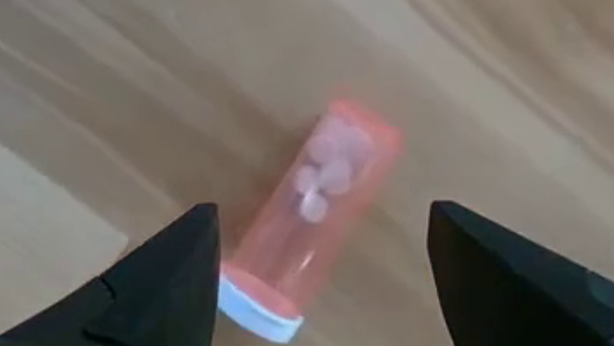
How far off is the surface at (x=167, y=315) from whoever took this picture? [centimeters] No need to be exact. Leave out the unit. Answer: 7
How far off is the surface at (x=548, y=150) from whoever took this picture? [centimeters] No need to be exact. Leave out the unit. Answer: 17
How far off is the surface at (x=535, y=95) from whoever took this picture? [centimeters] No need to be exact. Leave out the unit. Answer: 17
